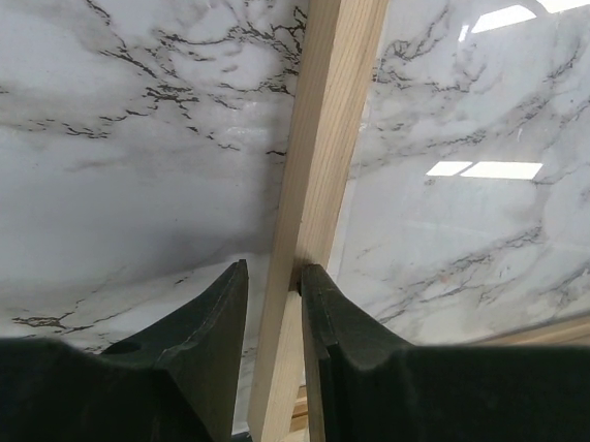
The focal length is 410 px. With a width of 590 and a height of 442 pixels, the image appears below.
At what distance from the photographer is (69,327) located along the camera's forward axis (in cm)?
14.6

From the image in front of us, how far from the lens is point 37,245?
0.415 ft

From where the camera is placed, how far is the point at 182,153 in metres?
0.13

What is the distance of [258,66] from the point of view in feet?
0.41

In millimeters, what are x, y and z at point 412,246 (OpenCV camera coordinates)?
(58, 12, 199)

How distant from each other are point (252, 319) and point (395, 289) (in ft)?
0.26

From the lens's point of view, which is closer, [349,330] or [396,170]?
[349,330]

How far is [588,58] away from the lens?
18.1 centimetres

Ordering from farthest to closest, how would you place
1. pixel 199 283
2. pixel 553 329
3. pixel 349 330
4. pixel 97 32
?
pixel 553 329
pixel 199 283
pixel 97 32
pixel 349 330

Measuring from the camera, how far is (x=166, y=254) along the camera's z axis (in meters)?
0.15

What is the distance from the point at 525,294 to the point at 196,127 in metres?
0.25

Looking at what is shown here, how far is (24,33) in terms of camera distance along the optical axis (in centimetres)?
10.0

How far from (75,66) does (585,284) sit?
34.7 centimetres

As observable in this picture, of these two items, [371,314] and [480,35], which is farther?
[371,314]

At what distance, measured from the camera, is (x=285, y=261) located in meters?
0.15

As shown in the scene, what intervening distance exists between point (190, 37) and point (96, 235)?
7.0 centimetres

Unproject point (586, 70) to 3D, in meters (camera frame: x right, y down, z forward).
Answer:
(0.134, -0.069, 0.185)

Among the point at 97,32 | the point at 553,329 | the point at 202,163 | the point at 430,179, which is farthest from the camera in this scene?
the point at 553,329

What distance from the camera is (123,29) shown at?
0.352ft

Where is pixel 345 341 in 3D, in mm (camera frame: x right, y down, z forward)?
(10, 23, 79)

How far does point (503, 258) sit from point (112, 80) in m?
0.22

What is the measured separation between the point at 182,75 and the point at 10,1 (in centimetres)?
4.3

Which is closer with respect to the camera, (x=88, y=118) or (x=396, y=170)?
(x=88, y=118)
